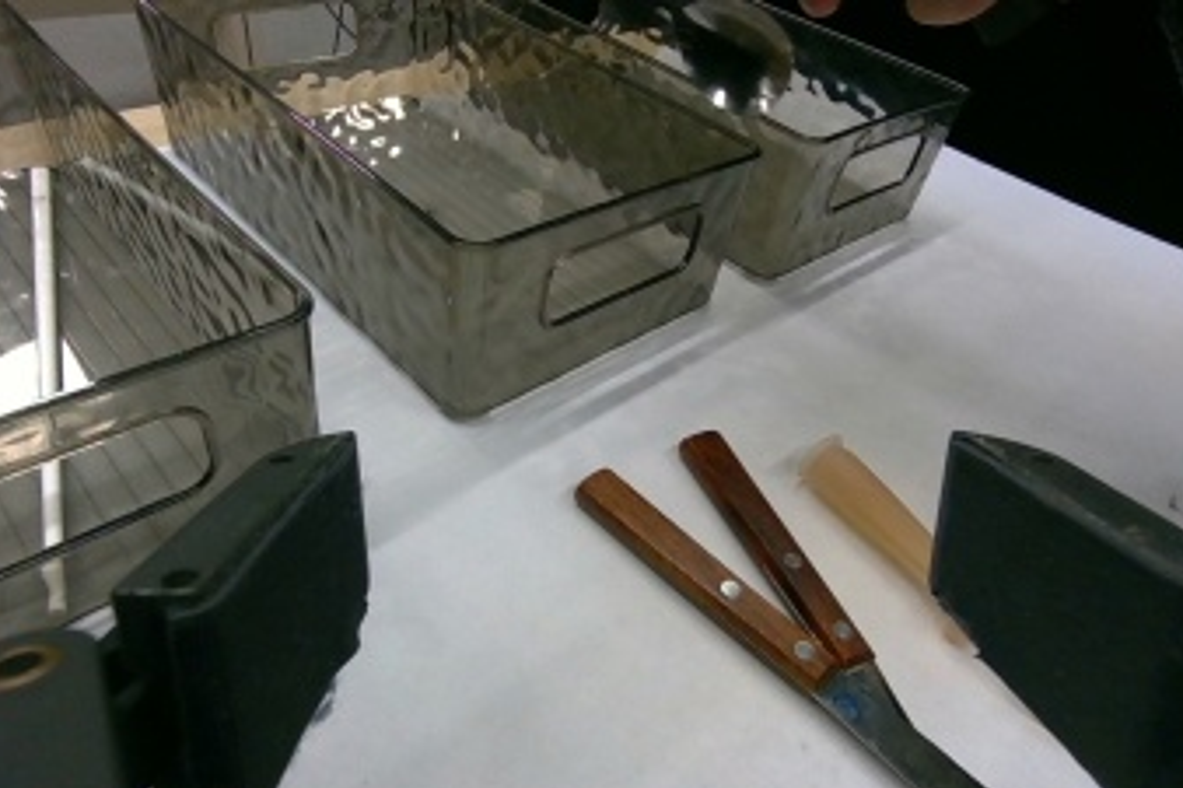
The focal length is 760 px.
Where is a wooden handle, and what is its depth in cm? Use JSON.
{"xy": [610, 499], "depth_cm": 25.3}
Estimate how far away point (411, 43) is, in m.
0.452
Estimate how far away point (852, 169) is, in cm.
37.3
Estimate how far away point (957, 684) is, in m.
0.232
